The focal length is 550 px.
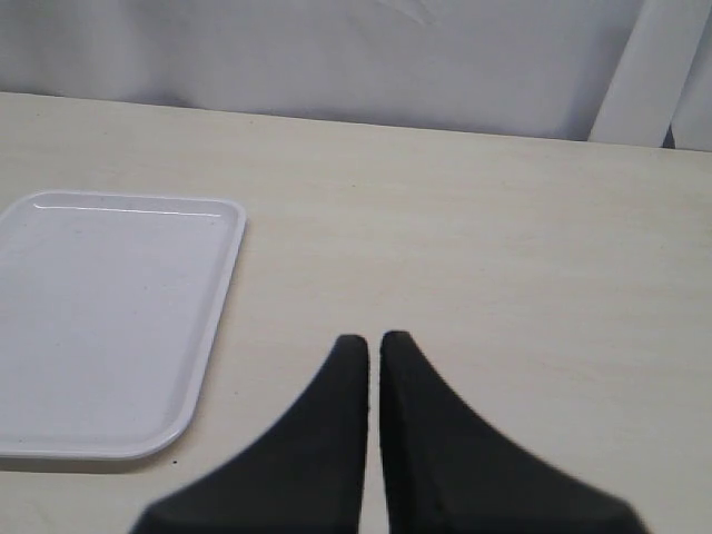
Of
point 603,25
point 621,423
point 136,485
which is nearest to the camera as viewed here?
point 136,485

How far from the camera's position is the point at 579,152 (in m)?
0.676

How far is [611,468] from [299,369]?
0.194 meters

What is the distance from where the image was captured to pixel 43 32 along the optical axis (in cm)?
66.1

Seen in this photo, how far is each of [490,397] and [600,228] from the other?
0.862 ft

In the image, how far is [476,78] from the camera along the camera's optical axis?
66.9 cm

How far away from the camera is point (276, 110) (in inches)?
27.72

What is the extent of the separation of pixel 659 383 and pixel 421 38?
0.450m

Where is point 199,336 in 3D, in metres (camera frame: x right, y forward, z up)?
(-0.106, 0.376, -0.062)

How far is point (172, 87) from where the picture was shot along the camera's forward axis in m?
0.693

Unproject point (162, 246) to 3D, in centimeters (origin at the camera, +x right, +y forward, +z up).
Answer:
(-15.8, 45.4, 0.0)

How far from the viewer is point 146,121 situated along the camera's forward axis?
0.653 m

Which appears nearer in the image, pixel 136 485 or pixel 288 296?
pixel 136 485

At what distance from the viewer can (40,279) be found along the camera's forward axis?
1.352 feet

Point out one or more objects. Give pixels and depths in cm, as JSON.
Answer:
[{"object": "tray", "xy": [101, 323], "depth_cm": 38.1}]

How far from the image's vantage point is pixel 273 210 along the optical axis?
51.3 cm

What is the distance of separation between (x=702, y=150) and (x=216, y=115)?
611mm

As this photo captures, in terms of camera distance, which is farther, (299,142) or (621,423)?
(299,142)
